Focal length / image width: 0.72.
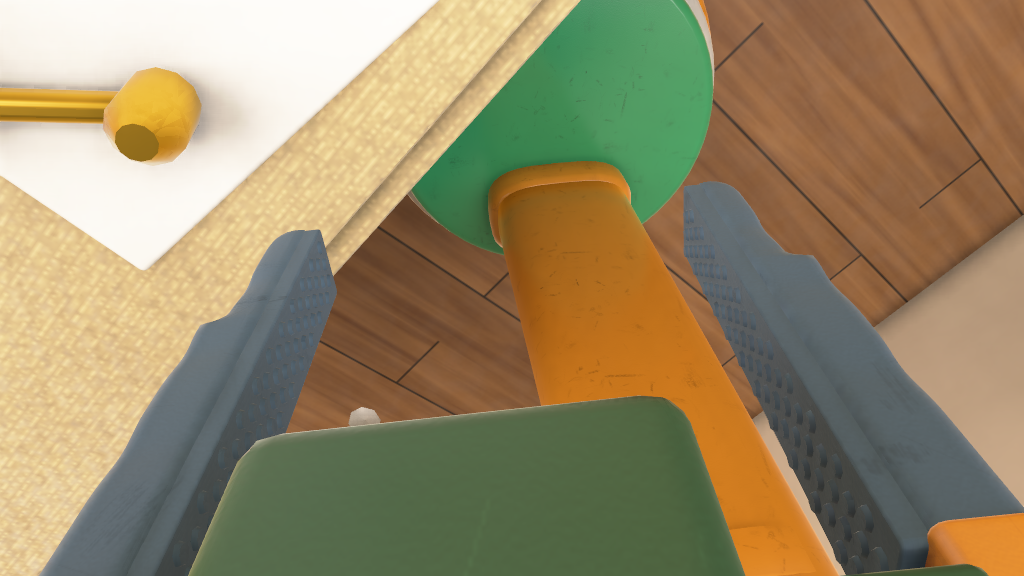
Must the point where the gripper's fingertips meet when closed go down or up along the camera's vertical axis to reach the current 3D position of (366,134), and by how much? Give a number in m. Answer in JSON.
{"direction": "up", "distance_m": 0.034}

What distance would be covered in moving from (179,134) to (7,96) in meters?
0.05

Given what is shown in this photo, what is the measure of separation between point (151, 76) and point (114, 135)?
0.02 meters

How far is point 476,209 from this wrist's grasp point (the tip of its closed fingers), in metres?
0.67

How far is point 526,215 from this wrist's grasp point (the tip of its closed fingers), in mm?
580

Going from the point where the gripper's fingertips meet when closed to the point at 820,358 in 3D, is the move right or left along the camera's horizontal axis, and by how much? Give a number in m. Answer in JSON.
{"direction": "right", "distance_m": 0.044}

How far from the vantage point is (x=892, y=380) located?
97 millimetres

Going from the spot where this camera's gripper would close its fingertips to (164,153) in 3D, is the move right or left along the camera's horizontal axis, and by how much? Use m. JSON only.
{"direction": "left", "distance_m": 0.085}

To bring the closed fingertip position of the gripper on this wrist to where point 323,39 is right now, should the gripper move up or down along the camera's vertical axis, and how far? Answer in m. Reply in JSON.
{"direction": "up", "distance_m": 0.055}

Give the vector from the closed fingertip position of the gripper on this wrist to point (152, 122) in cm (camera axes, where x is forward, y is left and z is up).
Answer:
(1.2, 8.6, 2.9)

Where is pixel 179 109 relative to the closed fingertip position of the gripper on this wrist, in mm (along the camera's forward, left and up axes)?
(18, 82, 34)

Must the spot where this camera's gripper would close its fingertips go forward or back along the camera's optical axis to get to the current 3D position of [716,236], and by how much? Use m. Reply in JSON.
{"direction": "back", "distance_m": 0.029}

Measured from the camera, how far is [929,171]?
1.14 meters

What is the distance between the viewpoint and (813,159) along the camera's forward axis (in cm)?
109.4

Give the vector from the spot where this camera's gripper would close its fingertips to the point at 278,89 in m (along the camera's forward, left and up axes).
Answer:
(0.035, 0.063, 0.044)

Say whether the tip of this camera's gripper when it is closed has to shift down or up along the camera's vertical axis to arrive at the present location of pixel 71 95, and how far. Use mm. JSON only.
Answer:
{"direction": "up", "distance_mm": 39}

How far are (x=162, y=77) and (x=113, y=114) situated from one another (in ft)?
0.06

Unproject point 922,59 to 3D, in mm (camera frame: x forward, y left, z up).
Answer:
(1026, -569, 317)

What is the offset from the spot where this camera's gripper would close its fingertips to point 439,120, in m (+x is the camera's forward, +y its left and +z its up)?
(0.054, 0.020, 0.039)

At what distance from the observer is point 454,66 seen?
0.684 feet
